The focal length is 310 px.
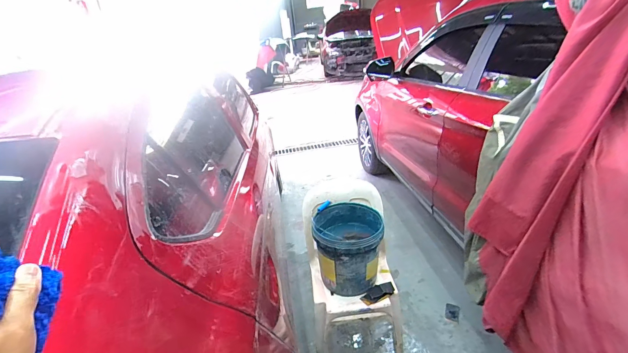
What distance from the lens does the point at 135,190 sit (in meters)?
0.540

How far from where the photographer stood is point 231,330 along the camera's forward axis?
1.801ft

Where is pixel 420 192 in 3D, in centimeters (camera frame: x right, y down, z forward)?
(73.7, 11.1, 214.0)

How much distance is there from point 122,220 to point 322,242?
893mm

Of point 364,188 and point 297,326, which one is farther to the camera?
point 297,326

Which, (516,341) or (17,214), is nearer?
(17,214)

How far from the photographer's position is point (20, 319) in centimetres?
27.0

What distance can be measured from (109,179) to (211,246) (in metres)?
0.240

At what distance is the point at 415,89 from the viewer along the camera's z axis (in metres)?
2.674

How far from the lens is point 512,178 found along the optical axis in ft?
3.567

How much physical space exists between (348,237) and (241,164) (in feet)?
1.918

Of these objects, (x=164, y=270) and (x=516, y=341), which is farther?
(x=516, y=341)

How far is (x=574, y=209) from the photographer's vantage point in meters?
0.906

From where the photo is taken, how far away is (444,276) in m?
1.984

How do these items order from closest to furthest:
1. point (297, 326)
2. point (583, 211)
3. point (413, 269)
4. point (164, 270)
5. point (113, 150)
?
point (164, 270), point (113, 150), point (583, 211), point (297, 326), point (413, 269)

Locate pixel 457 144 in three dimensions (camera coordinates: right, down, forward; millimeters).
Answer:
(805, -181, 1734)

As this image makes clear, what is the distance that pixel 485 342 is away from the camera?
5.117 ft

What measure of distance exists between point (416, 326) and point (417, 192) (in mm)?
882

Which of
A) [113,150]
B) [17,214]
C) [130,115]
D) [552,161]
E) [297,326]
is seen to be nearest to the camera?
[17,214]

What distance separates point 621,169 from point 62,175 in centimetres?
124.6

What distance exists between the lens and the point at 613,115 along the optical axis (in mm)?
919

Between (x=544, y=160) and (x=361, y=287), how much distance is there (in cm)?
82.9

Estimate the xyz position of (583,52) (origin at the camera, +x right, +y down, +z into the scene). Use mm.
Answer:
(853, -393, 976)
